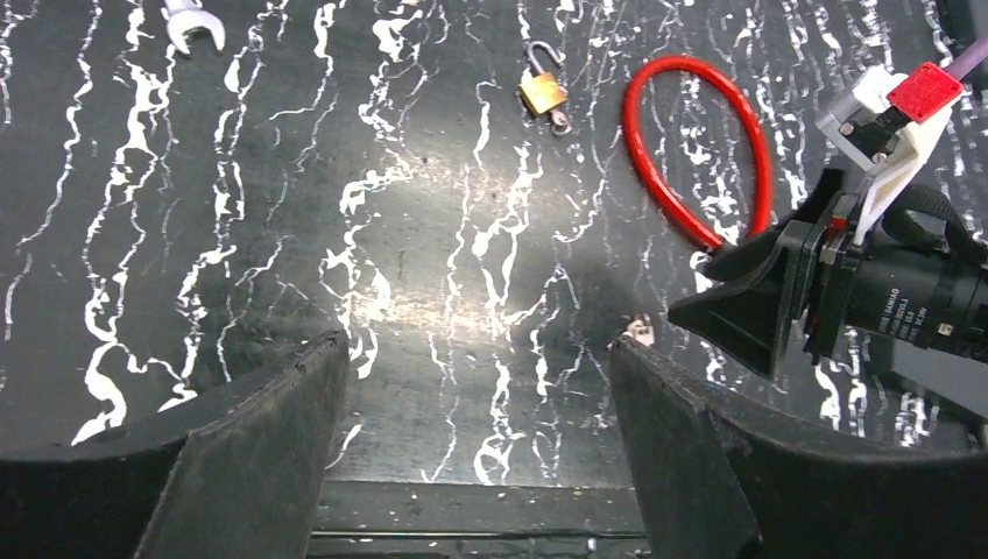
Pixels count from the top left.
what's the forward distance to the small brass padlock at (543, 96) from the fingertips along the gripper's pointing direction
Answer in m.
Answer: Along the tool axis, the small brass padlock at (543, 96) sits beyond the tool tip by 0.33 m.
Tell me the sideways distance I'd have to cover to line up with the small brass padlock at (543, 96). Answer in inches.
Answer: The left/right gap between the gripper fingers and the small brass padlock at (543, 96) measures 2 in to the right.
